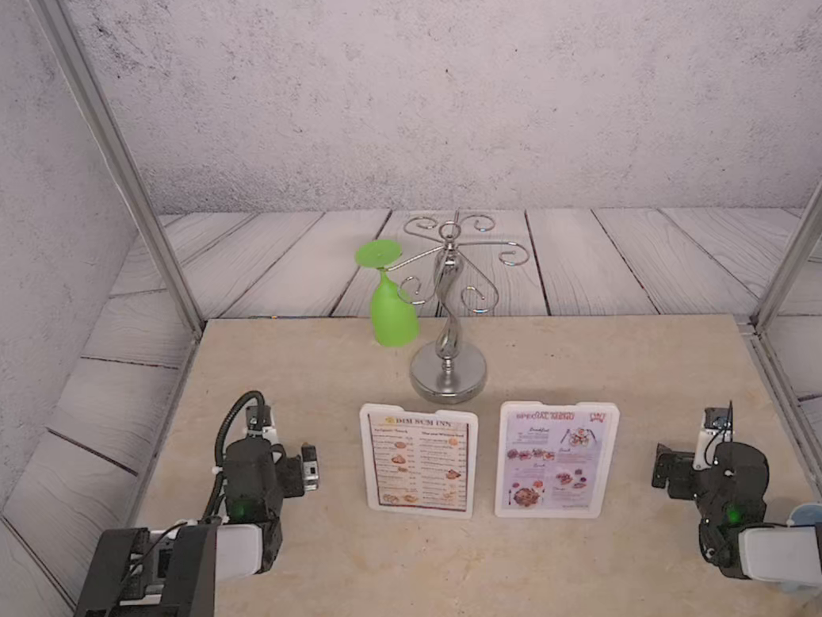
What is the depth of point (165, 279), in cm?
114.8
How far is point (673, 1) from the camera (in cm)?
82.9
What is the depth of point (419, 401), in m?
1.113
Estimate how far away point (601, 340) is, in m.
1.214
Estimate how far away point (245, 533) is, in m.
0.662
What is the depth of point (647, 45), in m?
0.874
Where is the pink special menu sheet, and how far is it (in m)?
(555, 460), 0.889 m
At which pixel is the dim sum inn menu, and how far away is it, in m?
(418, 462), 0.885 m
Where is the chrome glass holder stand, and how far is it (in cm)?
(451, 371), 114.3 cm
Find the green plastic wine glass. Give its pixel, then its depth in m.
(394, 323), 1.019 m
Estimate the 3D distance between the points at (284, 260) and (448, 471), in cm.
55.1
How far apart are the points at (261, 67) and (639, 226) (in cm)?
69.7
